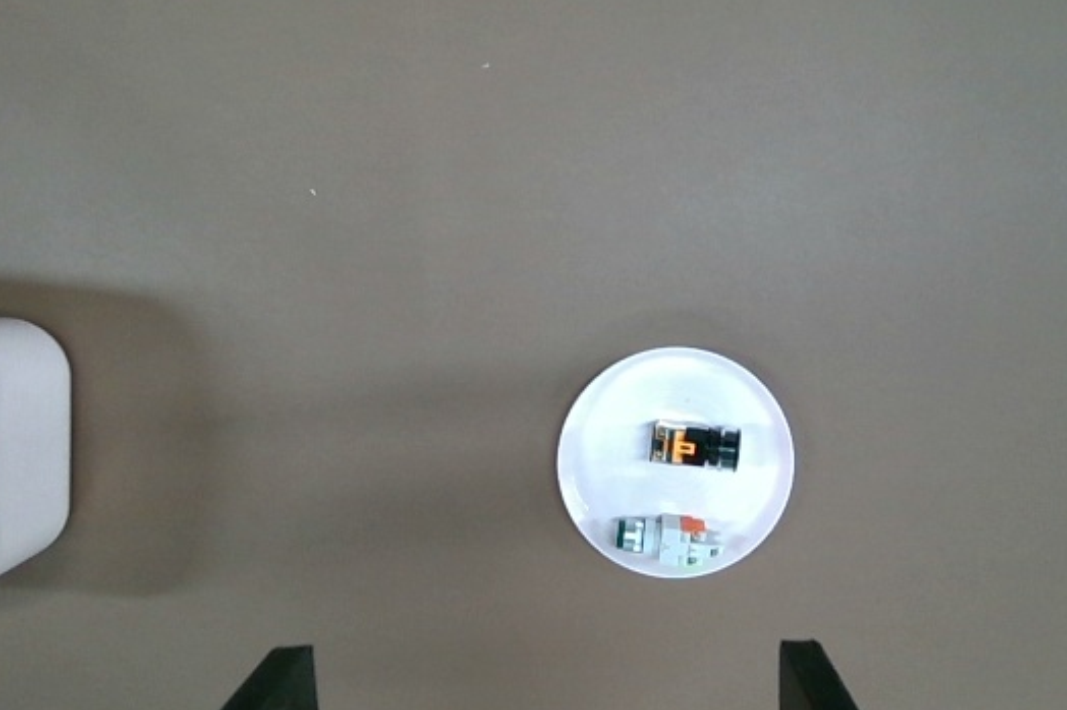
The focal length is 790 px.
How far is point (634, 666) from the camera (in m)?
0.66
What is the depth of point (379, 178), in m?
0.62
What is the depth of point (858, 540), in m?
0.64
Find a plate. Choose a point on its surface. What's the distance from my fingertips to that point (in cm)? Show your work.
Where the fingertips would meet: at (546, 658), depth ≈ 16.4 cm
Plate: at (609, 481), depth ≈ 63.5 cm
Ahead = object depth − fingertip depth = 63.5 − 16.4 = 47.1 cm
Right of the fingertips ≈ 2.0 cm
Down from the fingertips ≈ 2.8 cm
Straight-line distance = √(ahead² + right² + down²) = √(47.1² + 2.0² + 2.8²) = 47.2 cm
